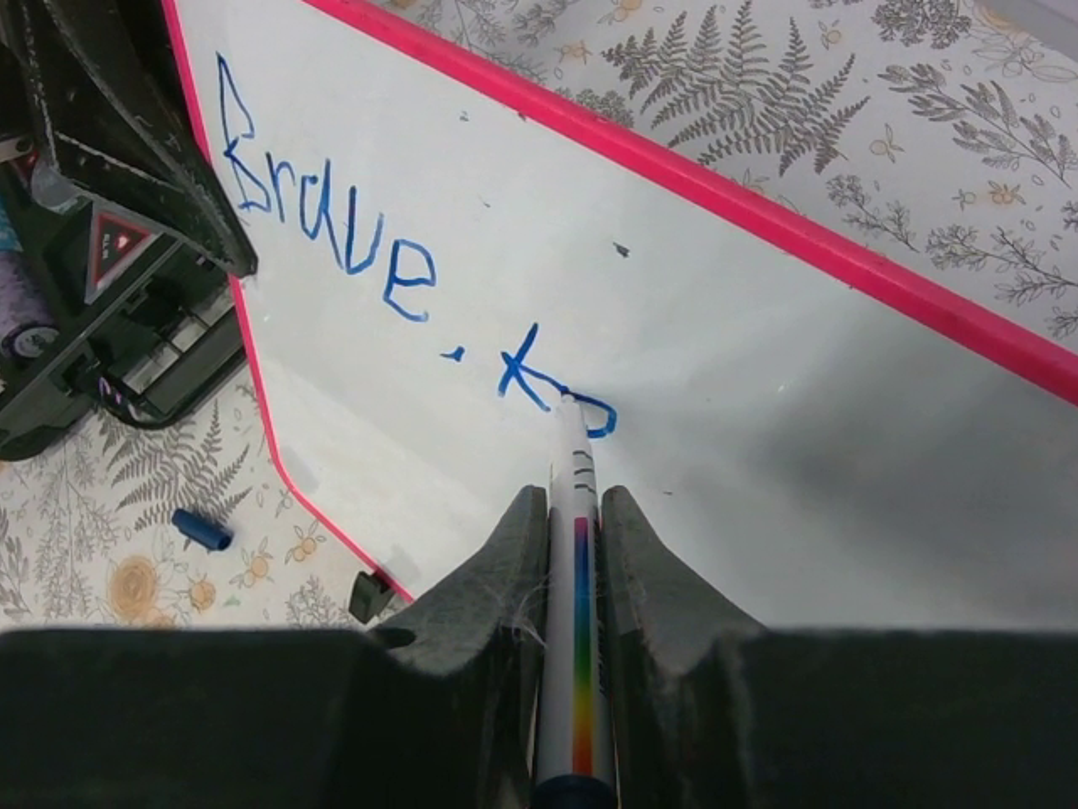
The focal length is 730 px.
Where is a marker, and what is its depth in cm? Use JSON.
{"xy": [575, 771], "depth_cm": 7.7}
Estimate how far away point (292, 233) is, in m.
0.257
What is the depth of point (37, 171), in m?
0.486
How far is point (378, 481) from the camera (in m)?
0.322
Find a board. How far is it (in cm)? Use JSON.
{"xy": [891, 467], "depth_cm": 14.7}
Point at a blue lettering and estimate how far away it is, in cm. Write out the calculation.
Location: (223, 68)
Edge pixels: (220, 54), (252, 207)
Size in pixels = √((252 - 220)² + (207 - 54)²) = 156 px
Real size ≈ 5.3 cm
Distance from the camera = focal length · real size / size in pixels = 730 · 5.3 / 156 = 24.8 cm
